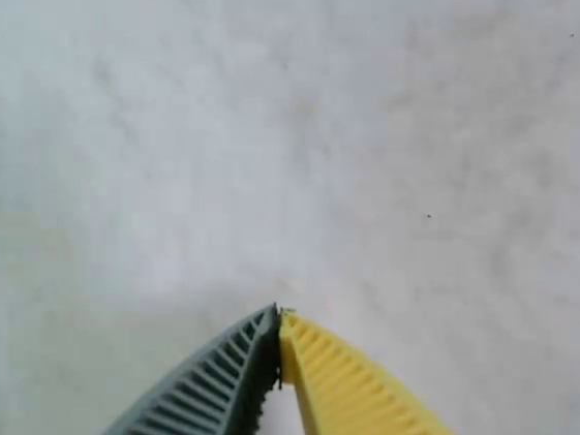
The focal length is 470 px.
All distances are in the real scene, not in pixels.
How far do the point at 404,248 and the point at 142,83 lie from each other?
108mm

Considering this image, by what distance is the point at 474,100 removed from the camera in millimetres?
154

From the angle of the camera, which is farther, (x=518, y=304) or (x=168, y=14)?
(x=168, y=14)

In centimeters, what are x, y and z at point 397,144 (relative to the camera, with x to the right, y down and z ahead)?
(3.6, -2.4, 15.4)

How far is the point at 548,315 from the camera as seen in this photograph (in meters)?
0.14

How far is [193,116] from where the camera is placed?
0.16 metres

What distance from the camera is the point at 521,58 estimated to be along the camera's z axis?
155 mm

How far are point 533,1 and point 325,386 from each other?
5.78 inches

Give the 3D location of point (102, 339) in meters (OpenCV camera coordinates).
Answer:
(-0.059, 0.039, 0.150)

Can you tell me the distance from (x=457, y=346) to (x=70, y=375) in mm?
120

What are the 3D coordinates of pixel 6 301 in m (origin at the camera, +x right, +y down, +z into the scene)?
(-0.093, 0.027, 0.156)

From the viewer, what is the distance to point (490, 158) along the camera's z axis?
0.490 ft

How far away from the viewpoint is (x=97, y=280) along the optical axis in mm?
154

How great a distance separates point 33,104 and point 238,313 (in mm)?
106

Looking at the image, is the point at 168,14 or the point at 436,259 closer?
the point at 436,259

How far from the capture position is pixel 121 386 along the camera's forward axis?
0.15 metres

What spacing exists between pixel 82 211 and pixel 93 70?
5.2cm

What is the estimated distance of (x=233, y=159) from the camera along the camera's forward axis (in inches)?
6.25

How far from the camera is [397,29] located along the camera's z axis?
163 millimetres
